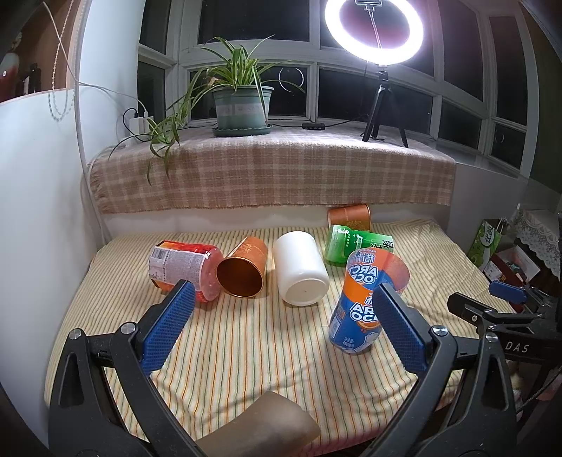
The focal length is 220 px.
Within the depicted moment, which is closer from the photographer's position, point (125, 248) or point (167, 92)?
point (125, 248)

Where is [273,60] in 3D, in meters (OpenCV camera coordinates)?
(-0.043, -0.833, 0.886)

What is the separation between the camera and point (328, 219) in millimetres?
465

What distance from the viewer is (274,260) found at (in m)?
0.330

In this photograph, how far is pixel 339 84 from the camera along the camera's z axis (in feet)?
3.249

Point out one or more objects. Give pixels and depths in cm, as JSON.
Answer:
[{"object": "striped bed", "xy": [245, 351], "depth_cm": 23.4}, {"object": "blue-and-orange cup", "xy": [365, 306], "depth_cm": 18.3}]

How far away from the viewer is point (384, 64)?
0.389 meters

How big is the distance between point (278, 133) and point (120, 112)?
49.3 cm

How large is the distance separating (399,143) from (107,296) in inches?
29.16

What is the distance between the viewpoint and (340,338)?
0.217 metres

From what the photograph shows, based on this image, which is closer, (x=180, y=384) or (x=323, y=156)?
(x=180, y=384)

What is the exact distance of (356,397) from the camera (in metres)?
0.172

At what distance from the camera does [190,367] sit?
0.669ft

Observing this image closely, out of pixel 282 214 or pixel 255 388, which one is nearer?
pixel 255 388

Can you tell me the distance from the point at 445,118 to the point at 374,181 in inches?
53.15

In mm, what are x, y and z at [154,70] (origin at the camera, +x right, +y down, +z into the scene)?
(-580, -693, 668)

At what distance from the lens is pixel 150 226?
1.467ft

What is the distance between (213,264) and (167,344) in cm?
23.3
